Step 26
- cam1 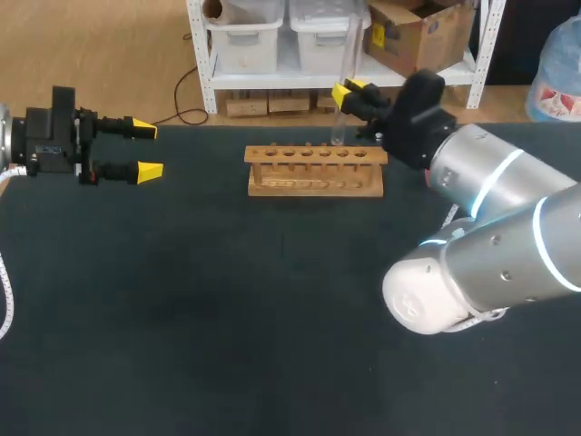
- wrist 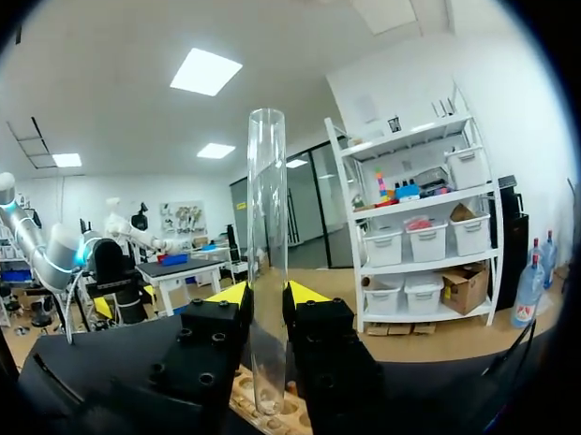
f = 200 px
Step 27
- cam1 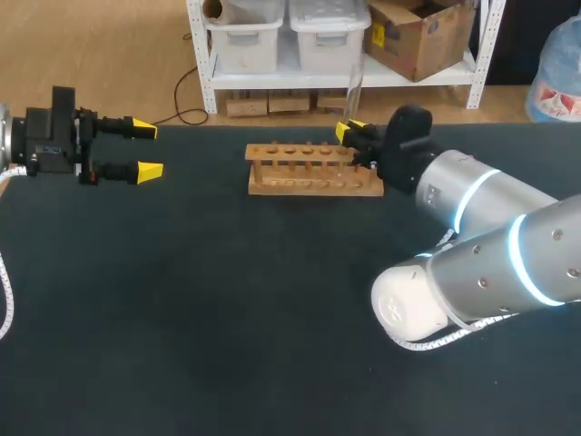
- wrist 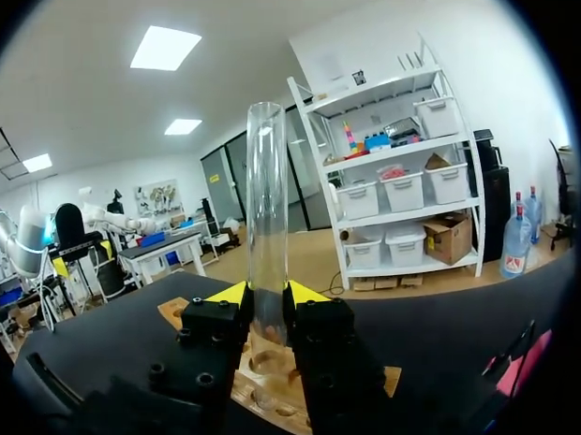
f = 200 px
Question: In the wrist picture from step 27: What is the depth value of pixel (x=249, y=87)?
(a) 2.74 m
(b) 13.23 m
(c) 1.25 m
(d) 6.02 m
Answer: (a)

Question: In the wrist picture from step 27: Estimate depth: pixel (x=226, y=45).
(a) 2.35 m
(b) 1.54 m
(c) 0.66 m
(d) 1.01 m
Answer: (b)

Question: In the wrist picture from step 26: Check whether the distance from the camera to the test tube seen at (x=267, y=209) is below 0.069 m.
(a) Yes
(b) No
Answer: (b)

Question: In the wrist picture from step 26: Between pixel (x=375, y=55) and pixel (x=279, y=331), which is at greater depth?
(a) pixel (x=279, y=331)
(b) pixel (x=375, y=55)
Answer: (b)

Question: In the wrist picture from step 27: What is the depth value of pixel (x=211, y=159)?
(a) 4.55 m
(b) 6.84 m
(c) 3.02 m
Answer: (a)

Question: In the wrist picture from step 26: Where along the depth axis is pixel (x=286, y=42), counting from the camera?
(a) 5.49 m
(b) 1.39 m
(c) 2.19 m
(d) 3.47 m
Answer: (b)

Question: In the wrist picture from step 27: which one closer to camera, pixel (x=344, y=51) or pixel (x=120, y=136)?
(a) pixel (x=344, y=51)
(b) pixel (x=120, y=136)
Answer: (a)

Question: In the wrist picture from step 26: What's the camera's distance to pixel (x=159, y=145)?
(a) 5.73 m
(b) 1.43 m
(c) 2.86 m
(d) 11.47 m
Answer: (c)

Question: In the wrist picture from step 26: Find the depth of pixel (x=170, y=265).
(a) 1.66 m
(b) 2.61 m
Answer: (a)

